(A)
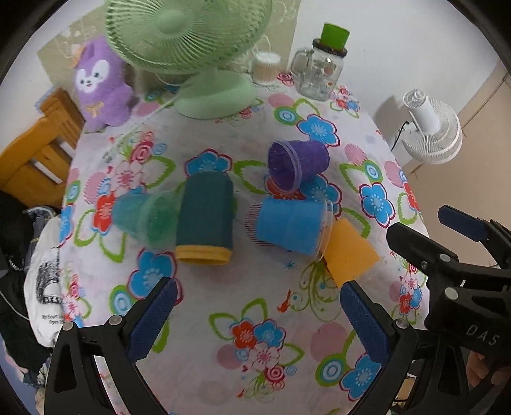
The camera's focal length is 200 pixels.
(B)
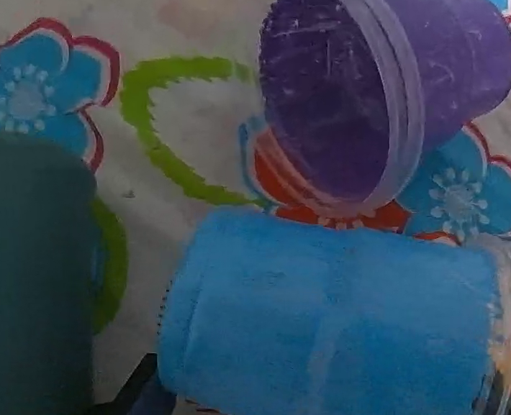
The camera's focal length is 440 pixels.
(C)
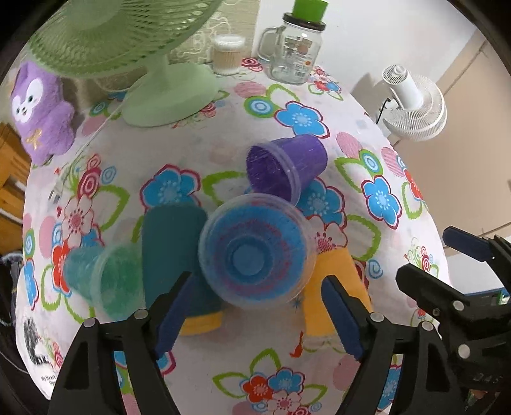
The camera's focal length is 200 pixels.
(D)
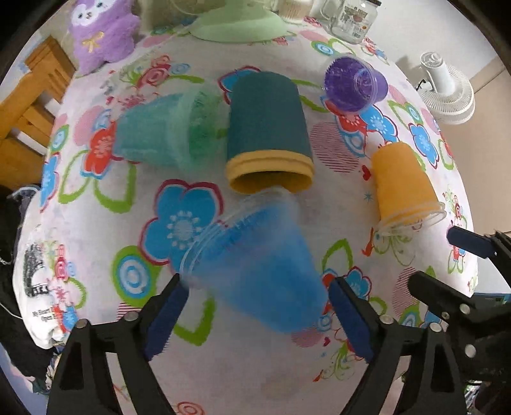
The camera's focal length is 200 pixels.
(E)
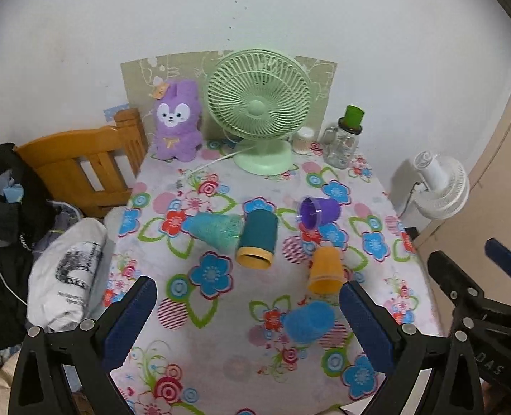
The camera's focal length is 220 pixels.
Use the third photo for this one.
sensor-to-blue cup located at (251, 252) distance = 0.128 metres
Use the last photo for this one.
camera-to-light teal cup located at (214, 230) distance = 0.386 metres
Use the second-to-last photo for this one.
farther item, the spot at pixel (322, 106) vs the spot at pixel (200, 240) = The spot at pixel (322, 106)
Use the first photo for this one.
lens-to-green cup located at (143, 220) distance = 0.184 metres
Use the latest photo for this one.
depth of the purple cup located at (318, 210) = 0.421 metres
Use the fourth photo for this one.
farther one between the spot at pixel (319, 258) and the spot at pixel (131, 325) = The spot at pixel (319, 258)
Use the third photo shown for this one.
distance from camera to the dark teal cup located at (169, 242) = 0.143 metres
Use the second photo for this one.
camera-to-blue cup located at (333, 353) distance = 0.083 metres
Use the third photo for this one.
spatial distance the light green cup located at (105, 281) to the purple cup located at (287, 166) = 0.193 metres
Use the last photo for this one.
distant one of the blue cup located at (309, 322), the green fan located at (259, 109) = The green fan
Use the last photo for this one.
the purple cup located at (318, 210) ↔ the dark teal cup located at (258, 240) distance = 0.134 metres
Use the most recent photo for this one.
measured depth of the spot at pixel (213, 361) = 0.291 metres
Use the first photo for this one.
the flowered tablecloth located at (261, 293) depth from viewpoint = 0.240 metres
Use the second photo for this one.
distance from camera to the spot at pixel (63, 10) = 0.167 metres
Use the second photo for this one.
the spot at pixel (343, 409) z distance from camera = 0.082 metres
